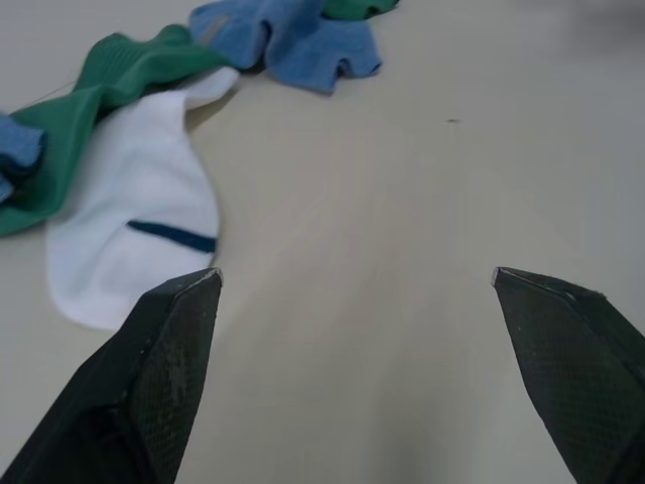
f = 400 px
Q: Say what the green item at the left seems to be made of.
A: Soft, stretchy fabric
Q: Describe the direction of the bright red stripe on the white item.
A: The stripe is dark blue-green, not red; it runs roughly sideways.
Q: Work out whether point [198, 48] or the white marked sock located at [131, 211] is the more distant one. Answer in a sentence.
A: For point [198, 48] versus the white marked sock located at [131, 211], the deeper object is point [198, 48].
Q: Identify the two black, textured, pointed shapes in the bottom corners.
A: They are the two fingers of the gripper.
